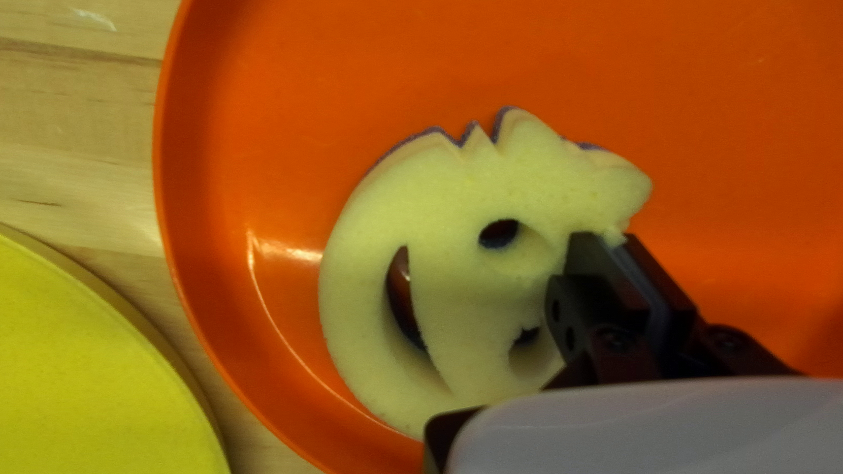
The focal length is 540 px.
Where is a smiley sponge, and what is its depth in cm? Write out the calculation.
Pixel: (465, 297)
Edges: (385, 422), (538, 118)
Span in pixels = sqrt((538 - 385)**2 + (422 - 118)**2) = 340 px
Actual span ~ 10.7 cm
Depth = focal length * actual span / span in pixels = 540 * 10.7 / 340 = 17.0 cm
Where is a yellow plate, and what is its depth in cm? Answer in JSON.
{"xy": [30, 388], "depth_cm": 22.1}
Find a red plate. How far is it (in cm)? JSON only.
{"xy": [730, 104], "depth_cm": 17.4}
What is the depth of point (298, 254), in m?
0.196
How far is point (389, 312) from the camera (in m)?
0.177
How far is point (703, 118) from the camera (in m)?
0.176
